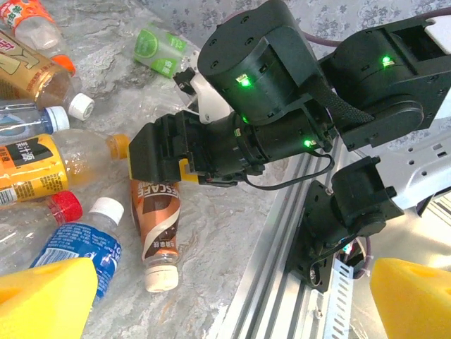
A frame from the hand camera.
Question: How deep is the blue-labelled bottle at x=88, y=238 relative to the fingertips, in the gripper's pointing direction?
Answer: 116 millimetres along the approach axis.

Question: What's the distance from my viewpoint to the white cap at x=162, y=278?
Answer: Approximately 269 millimetres.

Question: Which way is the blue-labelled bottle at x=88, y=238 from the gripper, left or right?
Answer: Left!

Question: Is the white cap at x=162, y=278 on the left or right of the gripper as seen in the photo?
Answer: Left for the white cap at x=162, y=278.

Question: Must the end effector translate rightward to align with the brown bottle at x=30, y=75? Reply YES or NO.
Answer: NO

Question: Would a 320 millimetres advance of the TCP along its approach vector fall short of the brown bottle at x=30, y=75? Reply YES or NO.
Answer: NO

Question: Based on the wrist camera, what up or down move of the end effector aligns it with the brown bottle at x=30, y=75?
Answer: Should be 35 millimetres up.

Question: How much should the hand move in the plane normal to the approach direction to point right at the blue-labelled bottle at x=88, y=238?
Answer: Shift 123 millimetres left and 82 millimetres down.

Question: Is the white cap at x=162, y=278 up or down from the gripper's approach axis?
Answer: Move down.

